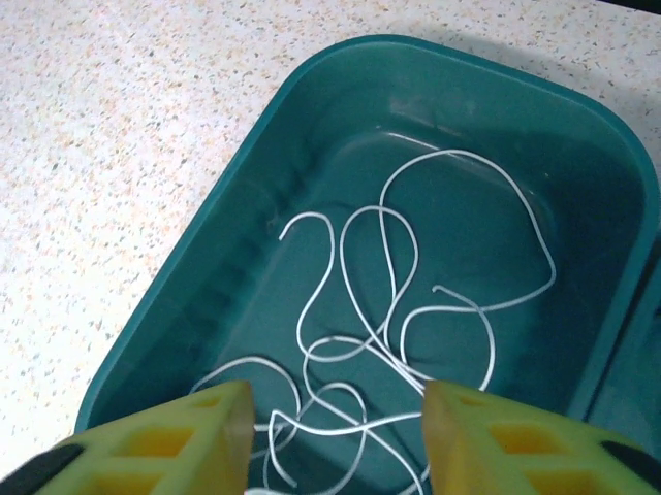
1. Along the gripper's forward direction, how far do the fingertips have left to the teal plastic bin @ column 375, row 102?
16.0 cm
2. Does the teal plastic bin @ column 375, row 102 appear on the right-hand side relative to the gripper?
yes
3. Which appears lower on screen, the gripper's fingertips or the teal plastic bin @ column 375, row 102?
the gripper's fingertips
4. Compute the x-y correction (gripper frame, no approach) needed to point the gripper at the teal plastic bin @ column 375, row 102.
2.1 cm right, 4.8 cm up
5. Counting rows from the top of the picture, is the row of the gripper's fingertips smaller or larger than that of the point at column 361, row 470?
smaller
